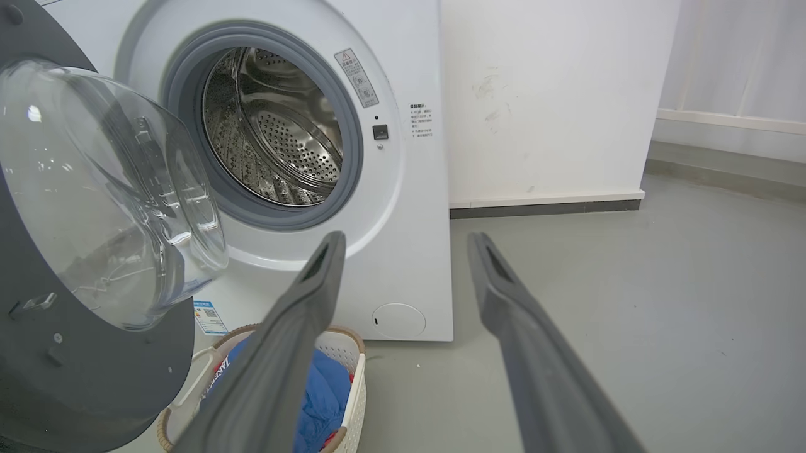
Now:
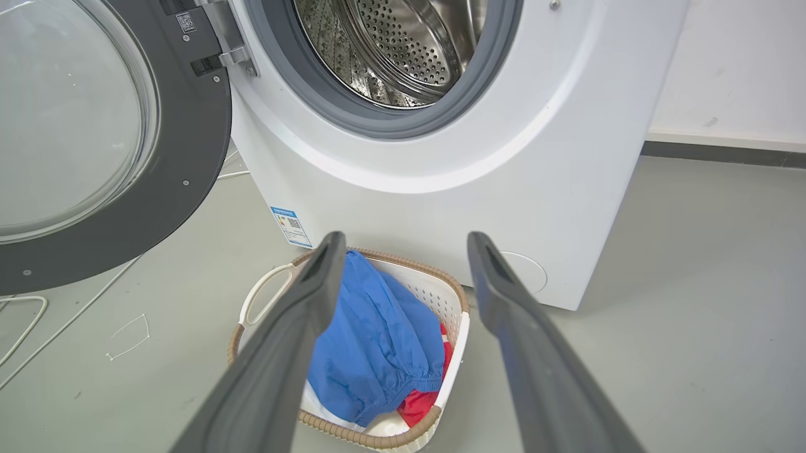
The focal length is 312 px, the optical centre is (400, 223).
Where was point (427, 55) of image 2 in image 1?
[320, 160]
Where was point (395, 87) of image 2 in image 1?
[297, 185]
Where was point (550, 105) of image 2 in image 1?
[393, 200]
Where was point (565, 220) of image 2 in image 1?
[424, 272]
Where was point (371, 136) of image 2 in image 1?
[276, 229]
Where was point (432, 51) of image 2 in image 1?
[324, 157]
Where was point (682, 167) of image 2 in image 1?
[522, 223]
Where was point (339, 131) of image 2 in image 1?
[249, 227]
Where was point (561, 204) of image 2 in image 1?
[417, 261]
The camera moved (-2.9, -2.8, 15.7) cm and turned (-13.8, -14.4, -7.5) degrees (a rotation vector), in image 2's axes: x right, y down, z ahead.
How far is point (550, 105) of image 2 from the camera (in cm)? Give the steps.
Same point in image 1: (393, 200)
Lens distortion: small
With the camera's turn undone = (393, 200) rotated by (13.8, 14.4, 7.5) degrees = (483, 124)
Parallax in x = 483 − 550 = -67 px
Pixels from centre = 483 − 400 = 83 px
Depth = (focal length × move right − pixels from centre × move ahead) / parallax = (312 × (-2.9) − 83 × 15.7) / (-67) = (-904.8 − 1303.1) / (-67) = -2207.9 / (-67) = 33.0 cm
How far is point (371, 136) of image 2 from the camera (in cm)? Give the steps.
Same point in image 1: (276, 229)
Lens distortion: small
With the camera's turn undone = (276, 229) rotated by (13.8, 14.4, 7.5) degrees = (363, 144)
Parallax in x = 363 − 371 = -8 px, too small to triangulate
Depth by eye ≈ 45.8 cm
